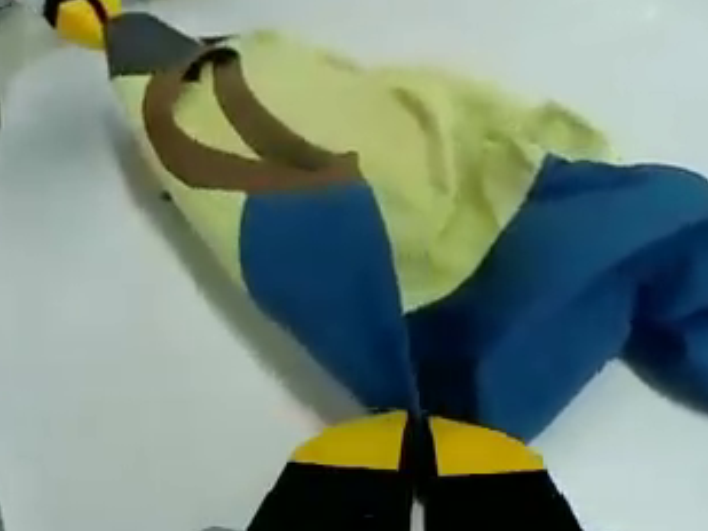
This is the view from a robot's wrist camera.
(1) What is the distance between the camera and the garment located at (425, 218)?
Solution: The garment located at (425, 218) sits about 0.195 meters away.
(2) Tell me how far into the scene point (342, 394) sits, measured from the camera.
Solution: Its depth is about 0.179 meters.
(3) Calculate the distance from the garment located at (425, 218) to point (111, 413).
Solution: Around 0.159 meters.
